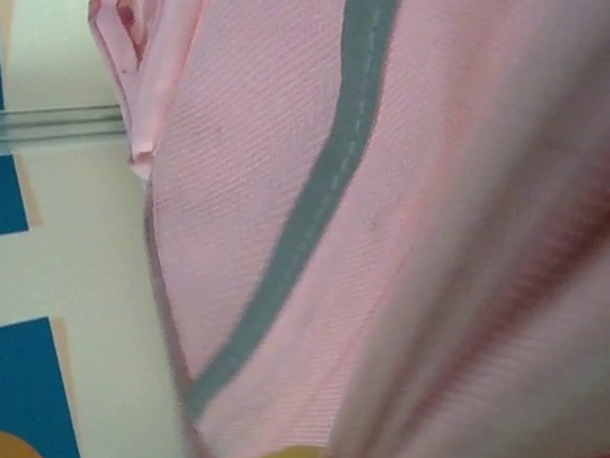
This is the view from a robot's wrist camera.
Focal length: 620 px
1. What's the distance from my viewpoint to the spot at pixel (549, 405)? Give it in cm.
about 6.6 cm
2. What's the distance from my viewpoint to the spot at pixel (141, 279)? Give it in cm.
about 81.1 cm
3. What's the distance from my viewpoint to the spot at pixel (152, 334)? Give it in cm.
about 79.8 cm
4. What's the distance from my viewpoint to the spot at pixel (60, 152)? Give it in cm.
about 81.6 cm
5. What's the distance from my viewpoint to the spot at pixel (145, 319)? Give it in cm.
about 80.0 cm
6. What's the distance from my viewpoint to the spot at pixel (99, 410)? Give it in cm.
about 75.4 cm
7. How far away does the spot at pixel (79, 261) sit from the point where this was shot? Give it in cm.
about 79.0 cm
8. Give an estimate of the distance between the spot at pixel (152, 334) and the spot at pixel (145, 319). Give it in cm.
about 2.2 cm
